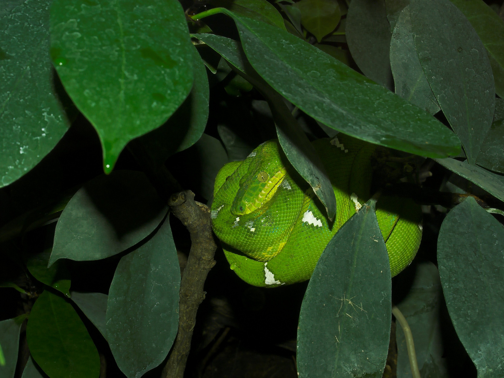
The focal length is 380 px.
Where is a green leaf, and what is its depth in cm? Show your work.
Pixel: (342, 93)
Edges: (226, 13), (454, 154)
Size in pixels = sqrt((454 - 226)^2 + (154 - 13)^2) = 268 px
True size ≈ 15.4 cm
Distance from the camera = focal length * true size / size in pixels = 380 * 15.4 / 268 = 21.8 cm
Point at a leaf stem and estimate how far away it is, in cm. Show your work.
Pixel: (207, 13)
Edges: (191, 18), (222, 9)
Size in pixels = sqrt((222 - 191)^2 + (18 - 9)^2) = 32 px
True size ≈ 2.5 cm
Distance from the camera = focal length * true size / size in pixels = 380 * 2.5 / 32 = 29.7 cm
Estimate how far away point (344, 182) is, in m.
0.414
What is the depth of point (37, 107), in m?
0.219
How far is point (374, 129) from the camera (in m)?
0.203
